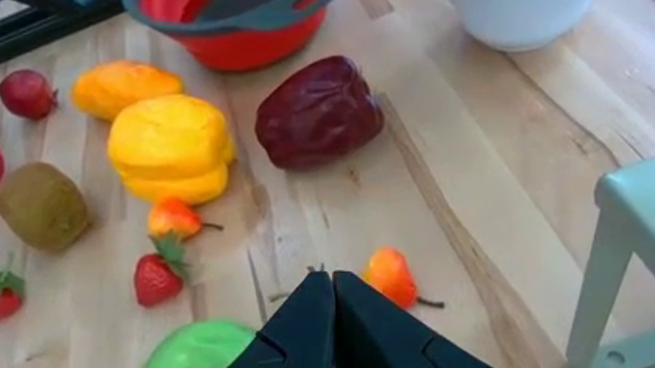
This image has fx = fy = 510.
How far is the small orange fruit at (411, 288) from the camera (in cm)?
29.0
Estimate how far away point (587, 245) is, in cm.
27.5
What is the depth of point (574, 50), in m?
0.362
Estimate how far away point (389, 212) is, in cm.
32.4
